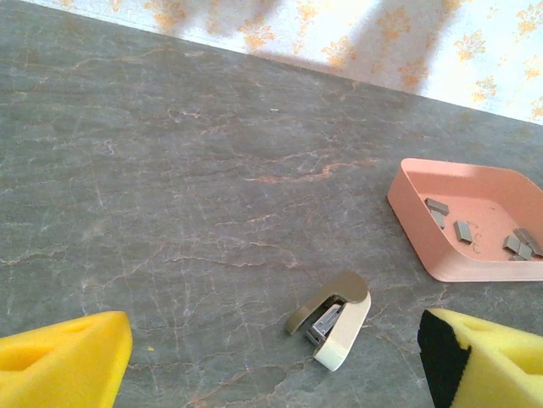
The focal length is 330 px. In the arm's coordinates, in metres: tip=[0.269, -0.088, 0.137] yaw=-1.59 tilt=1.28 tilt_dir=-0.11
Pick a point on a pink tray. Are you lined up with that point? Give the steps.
Pink tray: pixel (493, 199)
Where the gripper would land if lowered straight down: below the image
Offset right in the image ≈ 0.320 m
Offset up in the image ≈ 0.265 m
Image right, in the arm's axes = (cos(yaw), sin(yaw)) = (cos(-1.59), sin(-1.59)) = (-0.019, -1.000)
Image up, in the arm's axes = (-sin(yaw), cos(yaw)) = (1.000, -0.019)
Move = offset right × image right + offset up × image up = 0.320 × (-0.019, -1.000) + 0.265 × (1.000, -0.019) = (0.259, -0.325) m
Goal = tip + move = (0.269, -0.088) + (0.259, -0.325) = (0.528, -0.413) m
Length of the move = √(0.259² + (-0.325)²) = 0.416 m
Lined up (within 0.02 m)? 0.416 ≥ 0.02, so no
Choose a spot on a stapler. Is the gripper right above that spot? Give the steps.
Stapler: pixel (345, 299)
Where the gripper would land if lowered straight down: below the image
Offset right in the image ≈ 0.081 m
Offset up in the image ≈ 0.080 m
Image right, in the arm's axes = (cos(yaw), sin(yaw)) = (cos(-1.59), sin(-1.59)) = (-0.019, -1.000)
Image up, in the arm's axes = (-sin(yaw), cos(yaw)) = (1.000, -0.019)
Move = offset right × image right + offset up × image up = 0.081 × (-0.019, -1.000) + 0.080 × (1.000, -0.019) = (0.078, -0.083) m
Goal = tip + move = (0.269, -0.088) + (0.078, -0.083) = (0.347, -0.171) m
Length of the move = √(0.078² + (-0.083)²) = 0.114 m
Lined up (within 0.02 m)? 0.114 ≥ 0.02, so no
